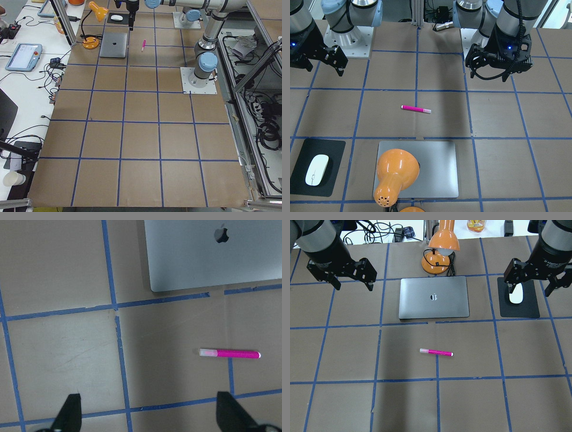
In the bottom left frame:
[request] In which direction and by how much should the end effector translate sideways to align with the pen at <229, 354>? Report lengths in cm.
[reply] Just about 20 centimeters to the right.
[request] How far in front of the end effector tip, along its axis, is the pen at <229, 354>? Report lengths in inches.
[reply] About 13 inches, forward only.
